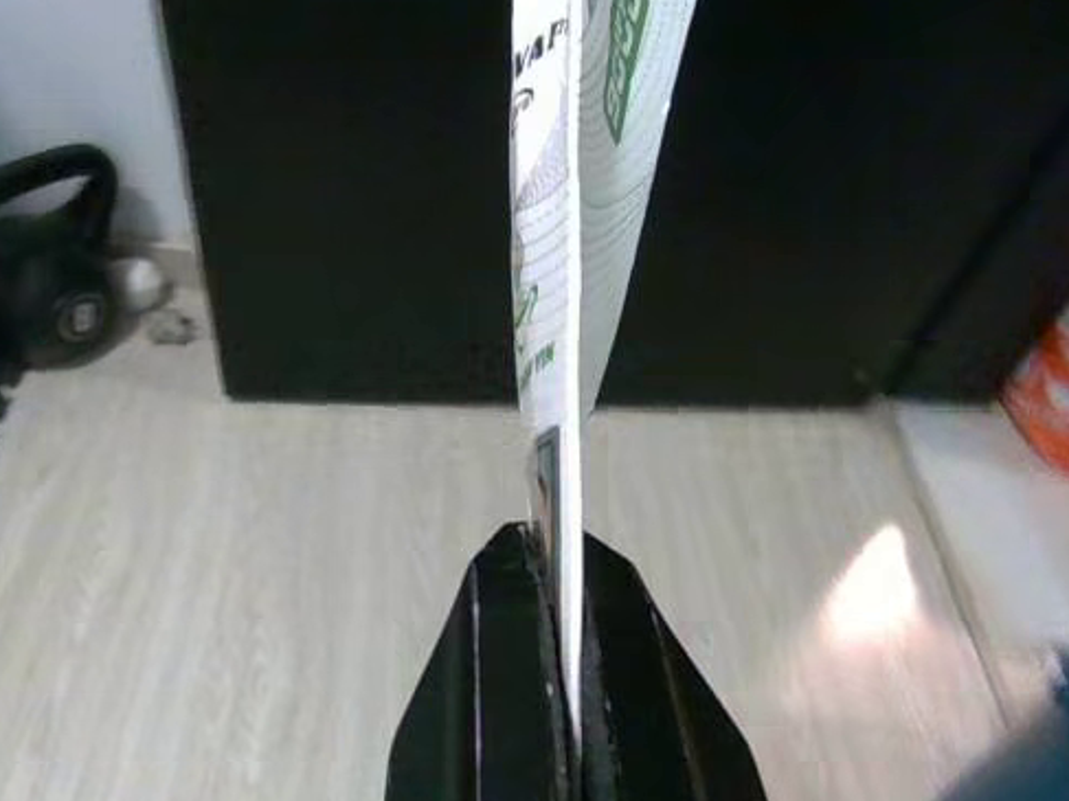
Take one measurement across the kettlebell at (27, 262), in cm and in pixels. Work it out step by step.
True span: about 21.9 cm
Edge pixels: (27, 156), (27, 363)
Apparent span = 363 - 156 = 207 px
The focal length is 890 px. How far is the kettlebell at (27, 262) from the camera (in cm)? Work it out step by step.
Depth = focal length * true span / apparent span = 890 * 21.9 / 207 = 94.2 cm
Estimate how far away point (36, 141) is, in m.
0.99
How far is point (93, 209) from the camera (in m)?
0.96
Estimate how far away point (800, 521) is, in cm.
103.1
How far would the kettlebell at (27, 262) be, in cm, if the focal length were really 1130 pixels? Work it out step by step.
Depth = focal length * true span / apparent span = 1130 * 21.9 / 207 = 119.6 cm
